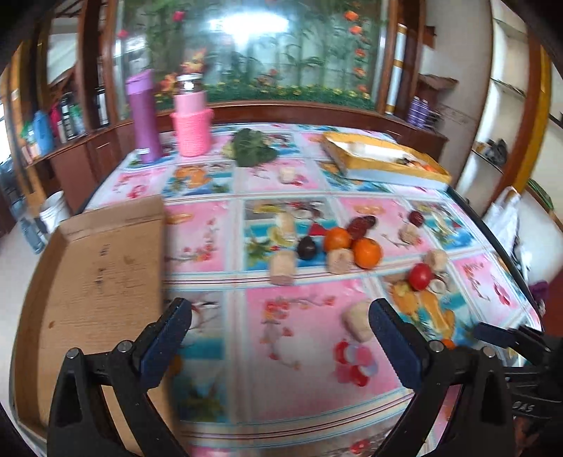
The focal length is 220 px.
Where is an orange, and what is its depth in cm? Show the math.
Pixel: (368, 252)
Endpoints: (365, 237), (370, 269)
Apparent size = √((370 − 365)² + (269 − 237)²) = 32 px
Physical size ≈ 3.5 cm
Distance = focal length × physical size / apparent size = 220 × 3.5 / 32 = 24.1 cm
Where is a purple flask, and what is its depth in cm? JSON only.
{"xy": [139, 84], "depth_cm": 29.1}
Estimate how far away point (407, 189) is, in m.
0.387
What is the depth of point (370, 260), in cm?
22.0
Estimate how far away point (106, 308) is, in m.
0.164
